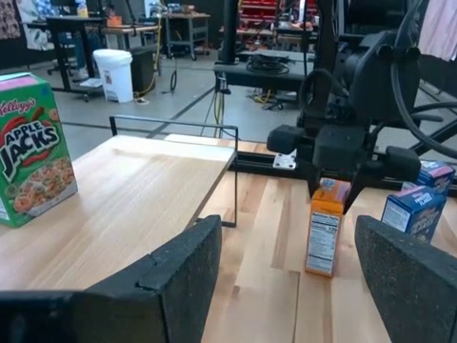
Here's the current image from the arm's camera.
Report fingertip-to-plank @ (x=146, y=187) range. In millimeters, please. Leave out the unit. 285
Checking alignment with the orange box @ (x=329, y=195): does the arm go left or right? right
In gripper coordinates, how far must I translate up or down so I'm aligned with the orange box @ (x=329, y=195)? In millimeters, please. 110 down
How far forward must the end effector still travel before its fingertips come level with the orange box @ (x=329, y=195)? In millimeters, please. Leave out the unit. 278
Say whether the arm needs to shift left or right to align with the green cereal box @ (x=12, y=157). left
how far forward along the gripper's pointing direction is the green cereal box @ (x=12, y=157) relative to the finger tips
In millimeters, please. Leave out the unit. 157
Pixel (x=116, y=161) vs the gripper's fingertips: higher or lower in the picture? higher
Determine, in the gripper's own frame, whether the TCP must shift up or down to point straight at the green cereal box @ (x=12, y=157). down
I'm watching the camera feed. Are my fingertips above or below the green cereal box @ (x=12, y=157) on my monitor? below
